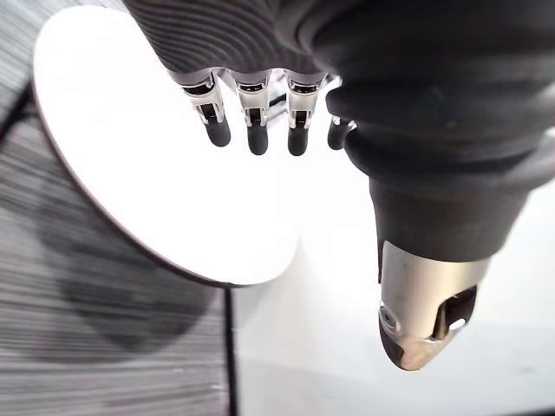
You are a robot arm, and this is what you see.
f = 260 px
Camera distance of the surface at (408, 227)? 64 mm.
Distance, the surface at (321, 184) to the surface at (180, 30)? 774 mm.
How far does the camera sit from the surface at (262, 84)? 134 mm.
